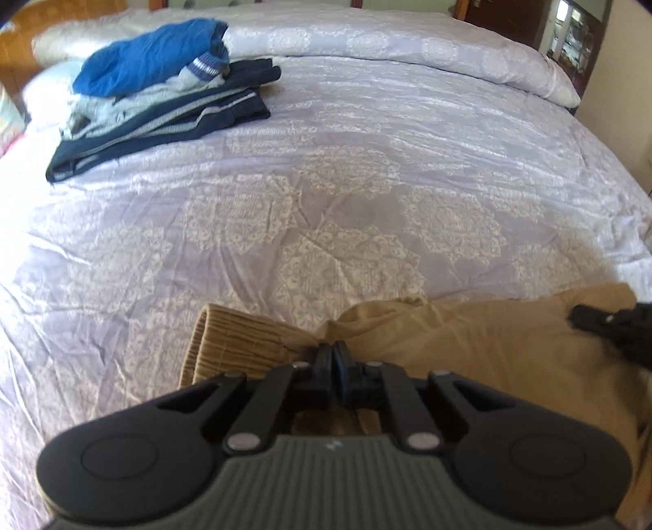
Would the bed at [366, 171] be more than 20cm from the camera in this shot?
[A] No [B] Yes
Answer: B
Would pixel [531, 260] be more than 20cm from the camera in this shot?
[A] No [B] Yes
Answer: B
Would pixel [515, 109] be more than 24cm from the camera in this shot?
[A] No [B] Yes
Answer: B
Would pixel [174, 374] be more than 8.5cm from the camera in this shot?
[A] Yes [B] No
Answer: A
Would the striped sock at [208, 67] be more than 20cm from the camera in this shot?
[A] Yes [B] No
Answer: A
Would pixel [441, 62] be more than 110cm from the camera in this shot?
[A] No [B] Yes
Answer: A
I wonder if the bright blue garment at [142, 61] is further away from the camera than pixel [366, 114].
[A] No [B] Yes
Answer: A
